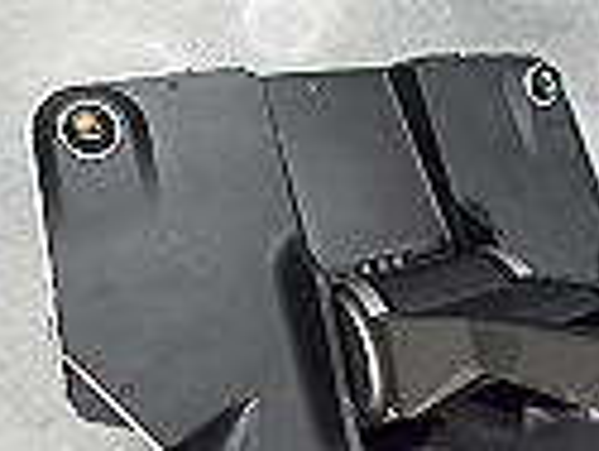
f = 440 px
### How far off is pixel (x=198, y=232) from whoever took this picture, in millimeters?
Somewhere near 423 mm.

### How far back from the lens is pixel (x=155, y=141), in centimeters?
43.1 cm, roughly.

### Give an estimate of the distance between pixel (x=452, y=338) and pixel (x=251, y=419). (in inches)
I'd say 9.1 in.

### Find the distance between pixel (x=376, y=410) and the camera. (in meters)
I'd estimate 0.357 m.

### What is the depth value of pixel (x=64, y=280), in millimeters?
That's 390 mm.

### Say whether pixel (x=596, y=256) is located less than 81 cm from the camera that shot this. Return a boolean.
True

